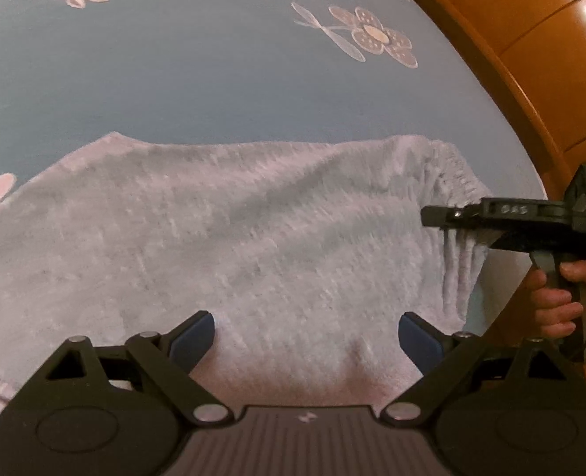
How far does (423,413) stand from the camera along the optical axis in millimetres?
58

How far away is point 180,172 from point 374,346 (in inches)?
7.25

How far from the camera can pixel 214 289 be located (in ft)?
0.638

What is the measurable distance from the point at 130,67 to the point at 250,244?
18.3cm

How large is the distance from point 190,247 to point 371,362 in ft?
0.484

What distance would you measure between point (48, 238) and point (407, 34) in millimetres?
601

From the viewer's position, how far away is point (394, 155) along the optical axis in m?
0.298

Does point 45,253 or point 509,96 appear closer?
point 45,253

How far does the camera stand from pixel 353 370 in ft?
0.700

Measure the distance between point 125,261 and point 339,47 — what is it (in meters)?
0.352

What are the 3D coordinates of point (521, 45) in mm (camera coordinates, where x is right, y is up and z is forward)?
(476, 410, 474)

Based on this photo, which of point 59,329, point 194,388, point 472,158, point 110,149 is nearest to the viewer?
point 194,388

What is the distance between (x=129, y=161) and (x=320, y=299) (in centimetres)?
16.1

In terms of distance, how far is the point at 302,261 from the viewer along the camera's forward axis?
0.742 feet

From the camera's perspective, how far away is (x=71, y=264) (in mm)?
149

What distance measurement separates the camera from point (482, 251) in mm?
283

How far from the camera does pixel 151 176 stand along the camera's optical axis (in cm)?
19.8

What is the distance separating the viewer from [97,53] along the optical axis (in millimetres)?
213

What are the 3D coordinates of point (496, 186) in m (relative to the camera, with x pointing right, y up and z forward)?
(0.307, 0.079, 0.423)

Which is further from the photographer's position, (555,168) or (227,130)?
(555,168)

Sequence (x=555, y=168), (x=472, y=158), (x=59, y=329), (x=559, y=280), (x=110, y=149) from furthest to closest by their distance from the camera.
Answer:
(x=555, y=168) > (x=472, y=158) > (x=559, y=280) > (x=110, y=149) > (x=59, y=329)

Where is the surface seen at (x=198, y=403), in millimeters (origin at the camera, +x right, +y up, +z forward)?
(-21, -36, 64)
